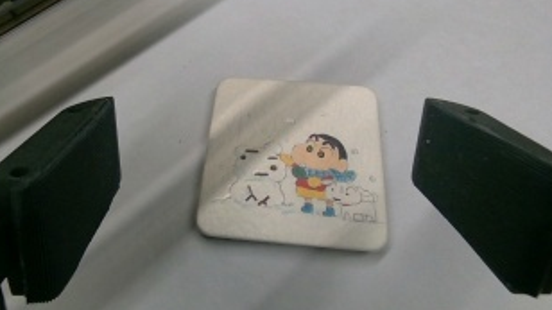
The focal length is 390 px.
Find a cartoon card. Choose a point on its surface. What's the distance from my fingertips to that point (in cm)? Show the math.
Where the fingertips would meet: pixel (276, 123), depth ≈ 11.2 cm
Cartoon card: pixel (293, 178), depth ≈ 12.9 cm
Forward = object depth - fingertip depth = 12.9 - 11.2 = 1.7 cm
Right of the fingertips ≈ 0.7 cm
Down from the fingertips ≈ 1.8 cm
Straight-line distance = sqrt(forward^2 + right^2 + down^2) = sqrt(1.7^2 + 0.7^2 + 1.8^2) = 2.6 cm
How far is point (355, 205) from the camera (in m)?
0.124
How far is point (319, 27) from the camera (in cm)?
16.2
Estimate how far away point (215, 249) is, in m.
0.120
